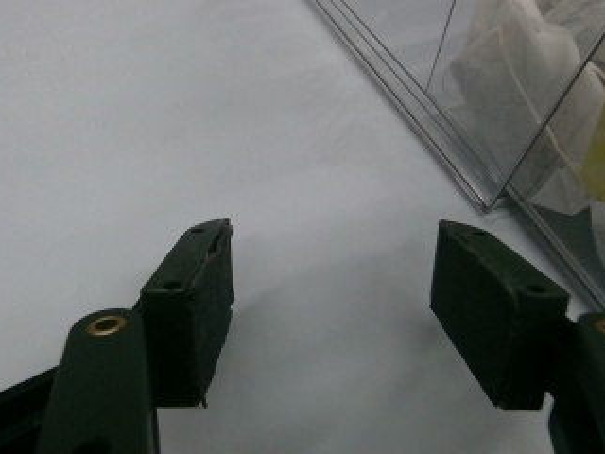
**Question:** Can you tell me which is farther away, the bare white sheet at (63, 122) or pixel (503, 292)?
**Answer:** I'd go with the bare white sheet at (63, 122).

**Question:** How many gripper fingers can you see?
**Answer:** There are two gripper fingers in view.

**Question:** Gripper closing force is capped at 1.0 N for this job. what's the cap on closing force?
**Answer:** 1.0 N

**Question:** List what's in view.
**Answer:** Two black gripper fingers, a white surface, and part of a clear container with whitish, yellow and dark items in it.

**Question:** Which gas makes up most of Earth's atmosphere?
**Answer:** Nitrogen

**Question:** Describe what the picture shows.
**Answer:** An open black gripper is over a plain white surface, with the corner of a clear container holding some items at the upper right.

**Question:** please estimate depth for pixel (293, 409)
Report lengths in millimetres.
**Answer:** I'd estimate 101 millimeters.

